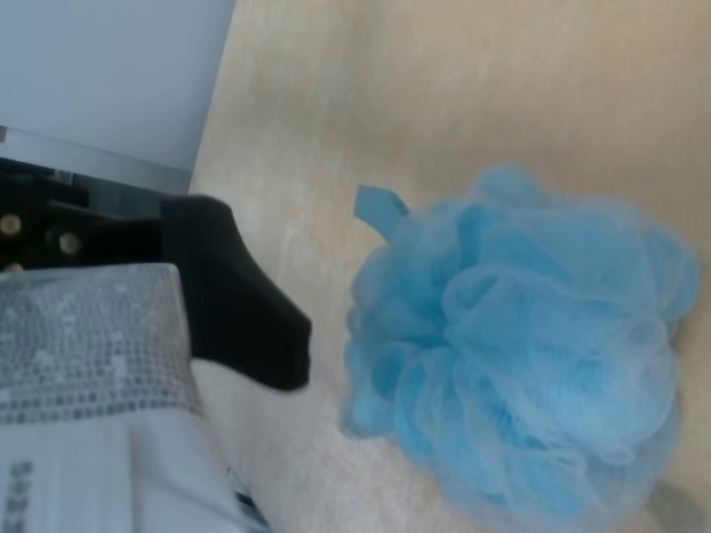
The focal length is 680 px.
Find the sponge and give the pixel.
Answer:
(523, 345)

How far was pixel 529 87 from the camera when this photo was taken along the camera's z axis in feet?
1.01

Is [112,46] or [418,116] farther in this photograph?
[112,46]

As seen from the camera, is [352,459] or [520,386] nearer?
[520,386]

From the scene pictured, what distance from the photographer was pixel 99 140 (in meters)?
0.73

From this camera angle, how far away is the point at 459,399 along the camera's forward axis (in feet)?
0.66

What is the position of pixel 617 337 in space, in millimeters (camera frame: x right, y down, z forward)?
(72, 16, 192)

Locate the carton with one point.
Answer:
[88, 378]

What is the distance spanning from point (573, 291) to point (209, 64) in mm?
613

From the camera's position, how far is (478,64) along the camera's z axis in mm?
337

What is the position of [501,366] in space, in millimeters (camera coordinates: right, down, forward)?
(40, 25, 194)

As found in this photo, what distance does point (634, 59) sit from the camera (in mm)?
266

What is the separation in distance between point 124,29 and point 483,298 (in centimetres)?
59.0

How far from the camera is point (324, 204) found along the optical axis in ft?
1.45

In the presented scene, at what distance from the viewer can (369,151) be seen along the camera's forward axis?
1.333 ft

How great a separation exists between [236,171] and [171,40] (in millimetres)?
200

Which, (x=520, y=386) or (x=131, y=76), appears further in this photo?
(x=131, y=76)

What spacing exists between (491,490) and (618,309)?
6.4 centimetres

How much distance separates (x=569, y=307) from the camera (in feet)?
0.62
